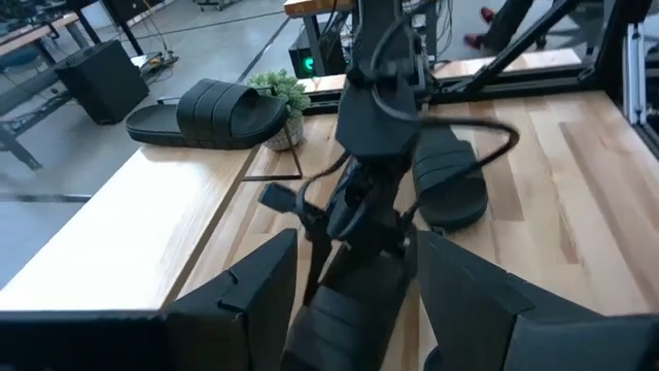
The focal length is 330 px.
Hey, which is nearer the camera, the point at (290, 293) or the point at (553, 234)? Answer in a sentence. I'd say the point at (290, 293).
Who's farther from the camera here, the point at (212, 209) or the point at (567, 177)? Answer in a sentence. It's the point at (567, 177).
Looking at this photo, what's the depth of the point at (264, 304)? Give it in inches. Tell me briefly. About 2.8 inches.
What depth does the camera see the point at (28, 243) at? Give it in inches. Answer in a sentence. I'd say 80.6 inches.
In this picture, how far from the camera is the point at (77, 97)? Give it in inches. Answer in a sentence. It's roughly 119.3 inches from the lens.
